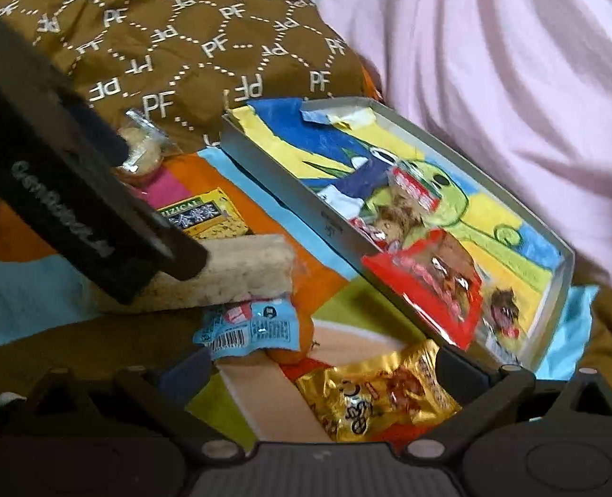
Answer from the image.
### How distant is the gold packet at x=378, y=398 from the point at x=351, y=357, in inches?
I'd say 1.4 in.

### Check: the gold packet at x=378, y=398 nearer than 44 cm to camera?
yes

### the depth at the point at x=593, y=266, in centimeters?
I'd estimate 36.5 cm.

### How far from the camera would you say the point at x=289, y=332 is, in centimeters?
It's about 19.7 cm away.

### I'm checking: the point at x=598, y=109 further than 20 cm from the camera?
yes

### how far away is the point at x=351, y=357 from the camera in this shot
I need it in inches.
About 8.9 in from the camera.

